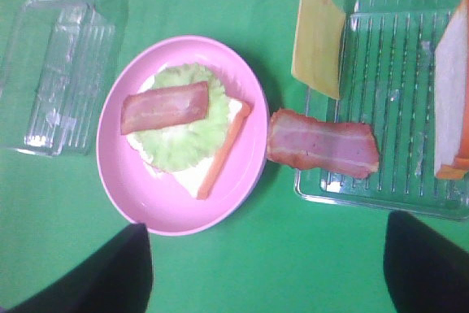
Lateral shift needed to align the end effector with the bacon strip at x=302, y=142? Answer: Right 3.4 centimeters
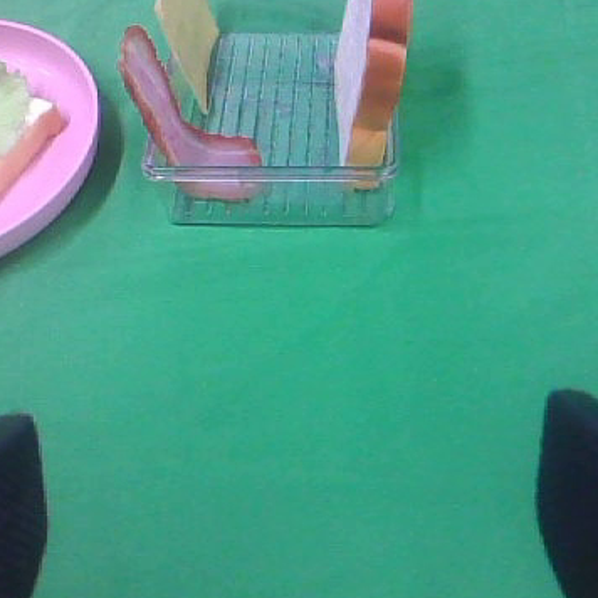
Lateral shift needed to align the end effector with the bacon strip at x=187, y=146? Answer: Left 4.6 centimeters
